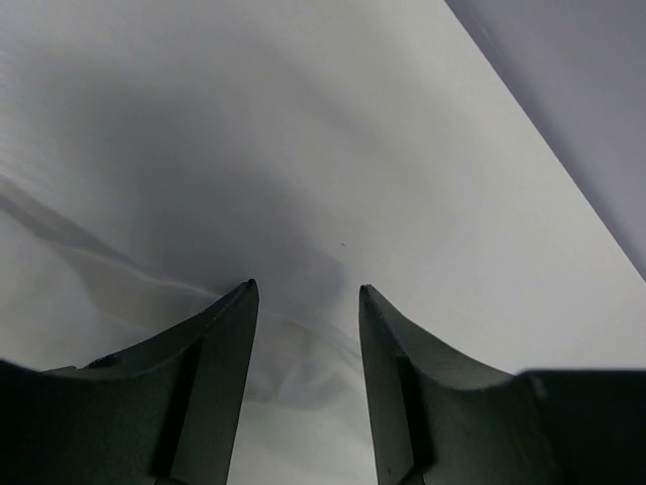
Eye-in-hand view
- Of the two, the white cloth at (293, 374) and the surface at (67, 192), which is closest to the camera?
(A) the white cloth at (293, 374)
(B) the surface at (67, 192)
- (B)
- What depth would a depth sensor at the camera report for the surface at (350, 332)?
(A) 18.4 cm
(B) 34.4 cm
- (A)
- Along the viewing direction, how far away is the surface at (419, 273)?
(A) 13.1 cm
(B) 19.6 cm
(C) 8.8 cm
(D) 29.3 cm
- (B)
